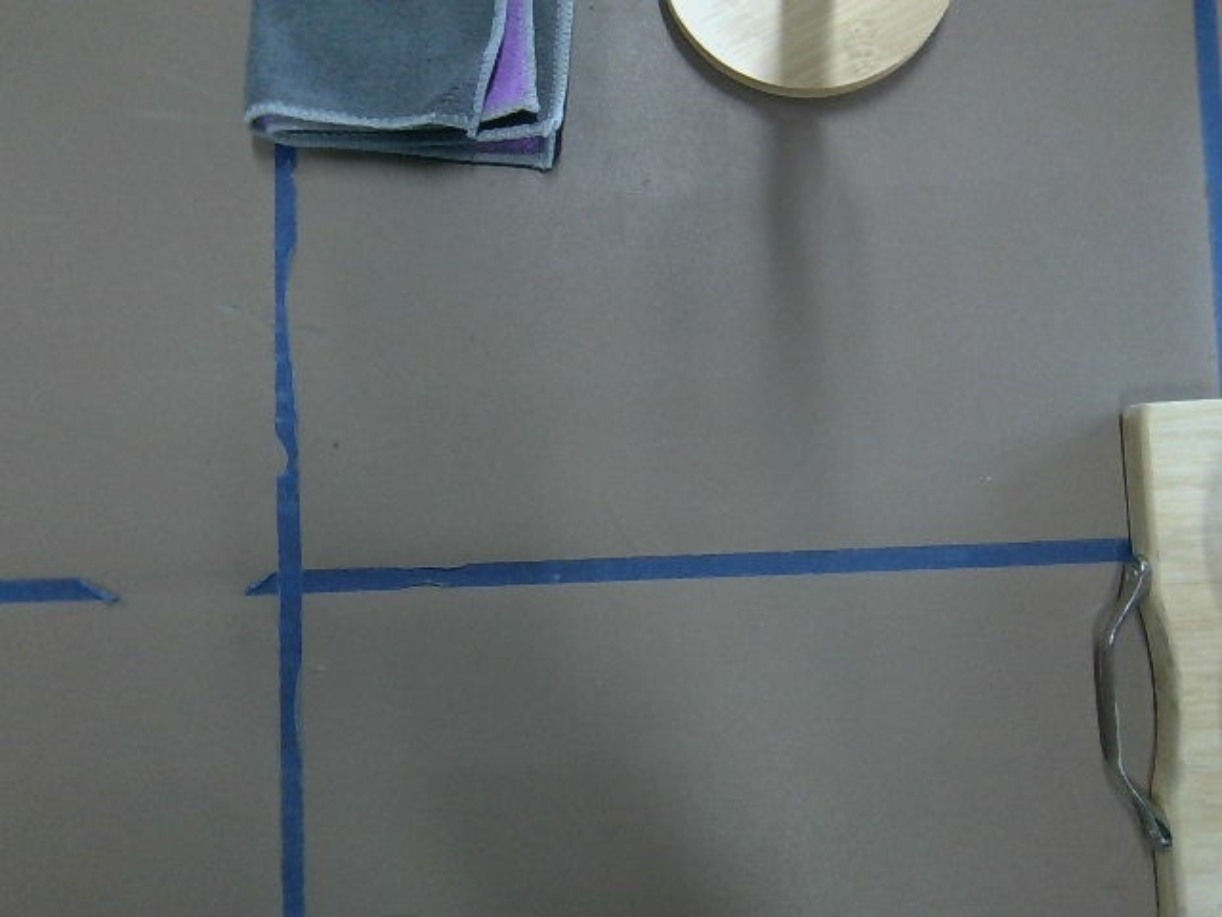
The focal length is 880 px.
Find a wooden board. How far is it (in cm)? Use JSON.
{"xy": [778, 46], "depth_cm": 37.1}
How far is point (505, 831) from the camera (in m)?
0.369
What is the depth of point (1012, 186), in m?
0.379
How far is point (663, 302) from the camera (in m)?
0.379
